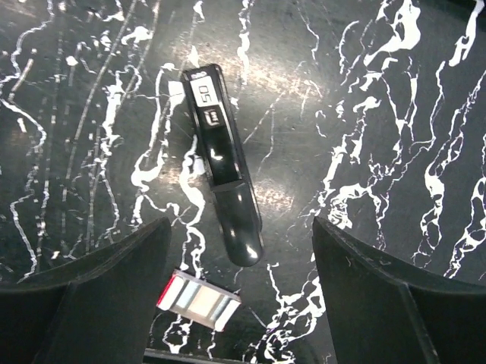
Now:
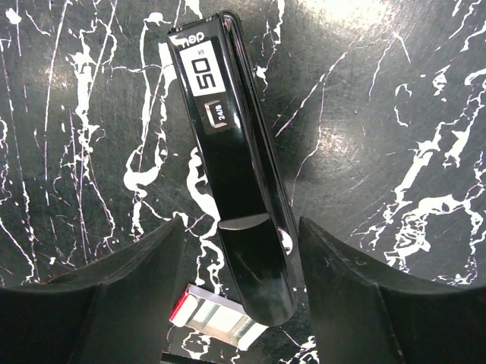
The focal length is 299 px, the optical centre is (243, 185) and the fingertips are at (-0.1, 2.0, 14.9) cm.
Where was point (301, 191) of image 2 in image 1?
[262, 182]
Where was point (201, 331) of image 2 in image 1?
[183, 314]
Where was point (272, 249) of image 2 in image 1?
[247, 203]
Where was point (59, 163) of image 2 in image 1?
[81, 164]
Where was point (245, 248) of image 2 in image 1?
[230, 203]
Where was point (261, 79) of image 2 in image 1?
[234, 105]
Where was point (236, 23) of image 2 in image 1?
[220, 71]
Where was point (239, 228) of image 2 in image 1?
[226, 189]
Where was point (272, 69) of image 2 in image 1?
[242, 99]
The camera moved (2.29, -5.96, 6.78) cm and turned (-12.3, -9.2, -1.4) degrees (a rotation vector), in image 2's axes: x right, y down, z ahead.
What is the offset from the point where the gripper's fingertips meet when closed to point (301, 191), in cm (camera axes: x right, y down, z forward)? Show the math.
In image 1: (262, 182)
Lens distortion: small
Corrected for the turn = (262, 182) rotated by (12.3, 9.2, 1.4) degrees = (313, 117)
Shift in y = 117 - 191 = -74 px
Pixels from centre = 117 - 185 = -68 px
Depth = (focal length * move down - pixels from centre * move ahead) / shift = (299 * (-5.96) - (-68) * 6.78) / (-74) = (-1782.04 - (-461.04)) / (-74) = -1321 / (-74) = 17.9 cm
Right of the camera = (x - centre x) * depth / focal length = (301 - 243) * 17.9 / 299 = 3.5 cm
Down from the camera = (y - centre y) * depth / focal length = (191 - 185) * 17.9 / 299 = 0.4 cm
From the fingertips = (right, down, depth) - fingertips = (3.5, 0.4, 17.9) - (-0.1, 2.0, 14.9) = (3.6, -1.6, 3.0) cm
Would the fingertips close on that exact spot? no
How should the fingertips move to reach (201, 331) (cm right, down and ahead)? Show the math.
In image 1: (183, 314)
Lens distortion: small
Corrected for the turn = (183, 314) rotated by (12.3, 9.2, 1.4) degrees = (232, 241)
Shift in y = 241 - 331 = -90 px
Pixels from centre = 241 - 185 = 56 px
Depth = (focal length * move down - pixels from centre * move ahead) / shift = (299 * (-5.96) - 56 * 6.78) / (-90) = (-1782.04 - 379.68) / (-90) = -2161.72 / (-90) = 24.0 cm
Right of the camera = (x - centre x) * depth / focal length = (201 - 243) * 24.0 / 299 = -3.4 cm
Down from the camera = (y - centre y) * depth / focal length = (331 - 185) * 24.0 / 299 = 11.7 cm
From the fingertips = (right, down, depth) - fingertips = (-3.4, 11.7, 24.0) - (-0.1, 2.0, 14.9) = (-3.3, 9.7, 9.1) cm
Would the fingertips close on that exact spot? no
